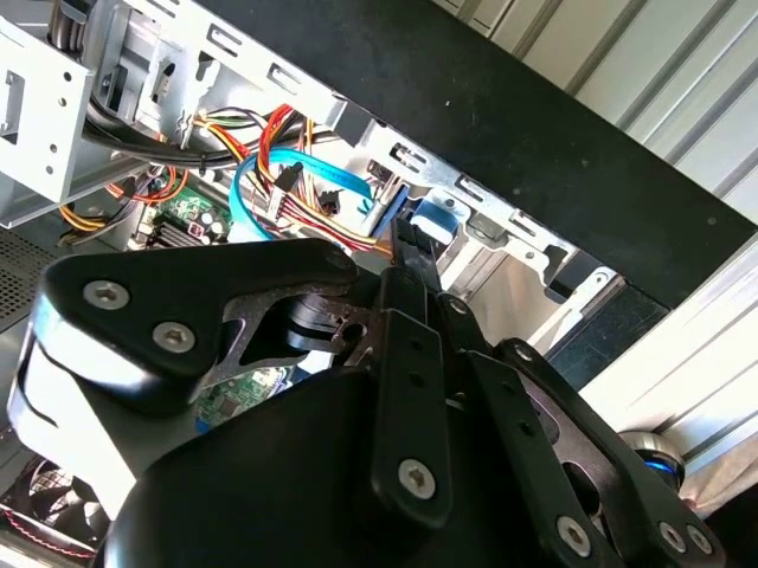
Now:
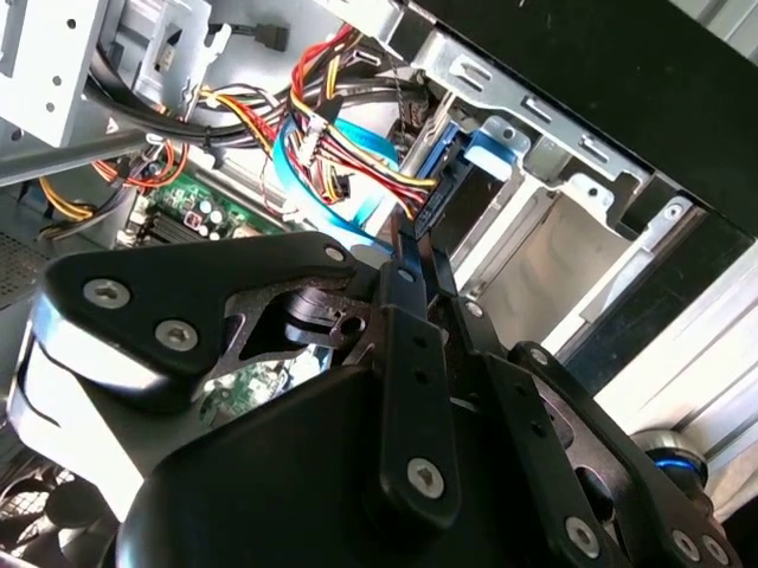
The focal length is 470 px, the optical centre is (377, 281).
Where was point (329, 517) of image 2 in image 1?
on the gripper
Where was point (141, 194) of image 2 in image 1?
[148, 205]
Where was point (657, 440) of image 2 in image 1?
[639, 442]
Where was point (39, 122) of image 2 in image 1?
[41, 182]
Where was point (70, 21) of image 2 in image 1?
[61, 100]
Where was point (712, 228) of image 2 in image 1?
[630, 299]
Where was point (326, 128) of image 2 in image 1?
[286, 195]
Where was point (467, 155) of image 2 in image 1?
[412, 221]
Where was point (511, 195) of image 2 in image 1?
[458, 251]
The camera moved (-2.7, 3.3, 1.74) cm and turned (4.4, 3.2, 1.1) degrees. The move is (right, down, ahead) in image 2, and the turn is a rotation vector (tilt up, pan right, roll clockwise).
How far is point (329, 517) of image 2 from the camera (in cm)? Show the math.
Same point in image 1: it moves with the camera, so can't triangulate
Depth by eye ≈ 6.1 cm
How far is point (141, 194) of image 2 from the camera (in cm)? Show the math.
Same point in image 1: (148, 205)
Lens distortion: small
With the camera's turn undone = (148, 205) rotated by (-4.4, -3.2, -1.1) degrees = (116, 245)
Disparity in y = 245 - 194 = 51 px
Pixels from centre = 245 - 281 = -36 px
Depth = (focal length * move down - pixels from centre * move ahead) / disparity = (470 * 3.3 - (-36) * 1.74) / 51 = (1551 - (-62.64)) / 51 = 1613.64 / 51 = 31.6 cm
